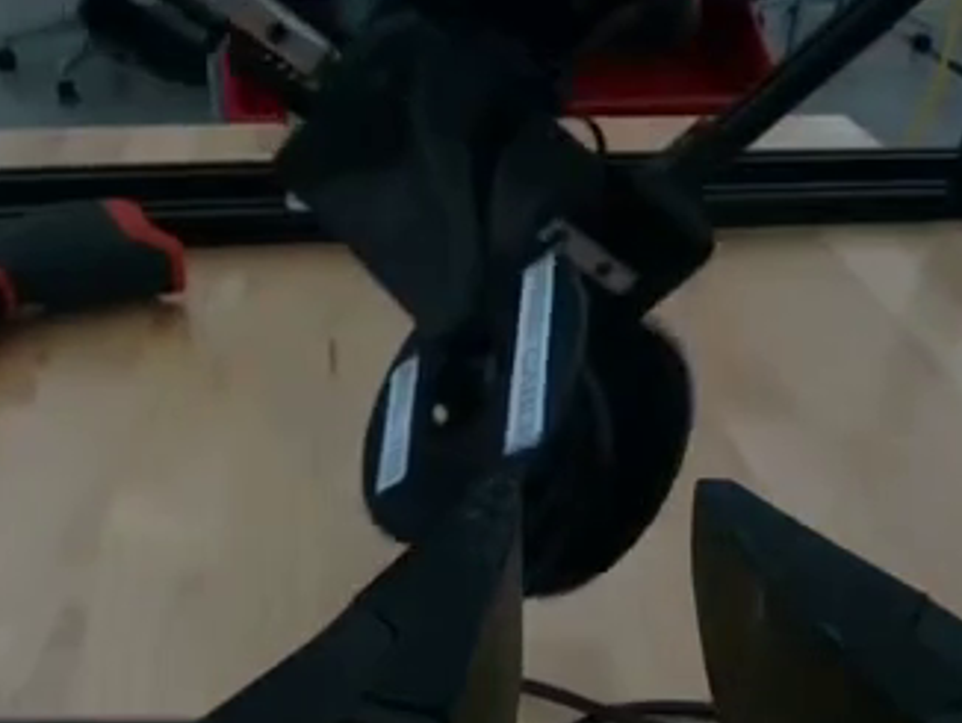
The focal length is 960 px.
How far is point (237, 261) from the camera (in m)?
0.53
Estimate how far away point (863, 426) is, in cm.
43.6
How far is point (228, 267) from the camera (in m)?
0.52
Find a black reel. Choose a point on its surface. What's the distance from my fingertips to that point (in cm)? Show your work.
Where the fingertips would meet: pixel (608, 523), depth ~ 11.0 cm
Black reel: pixel (562, 396), depth ~ 17.8 cm
Ahead = object depth - fingertip depth = 17.8 - 11.0 = 6.8 cm
Right of the fingertips ~ -0.2 cm
Down from the fingertips ~ -1.1 cm
Total distance = sqrt(ahead**2 + right**2 + down**2) = sqrt(6.8**2 + (-0.2)**2 + (-1.1)**2) = 6.9 cm
